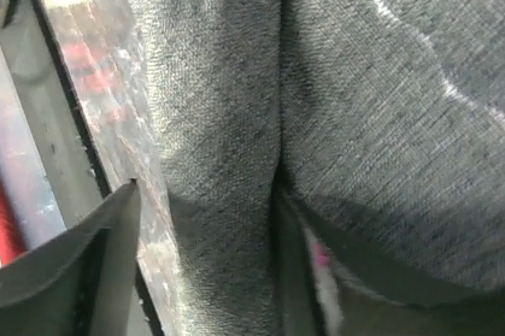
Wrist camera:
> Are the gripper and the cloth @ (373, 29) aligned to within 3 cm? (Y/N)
N.
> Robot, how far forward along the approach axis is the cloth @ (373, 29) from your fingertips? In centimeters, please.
Around 0.6 cm forward.
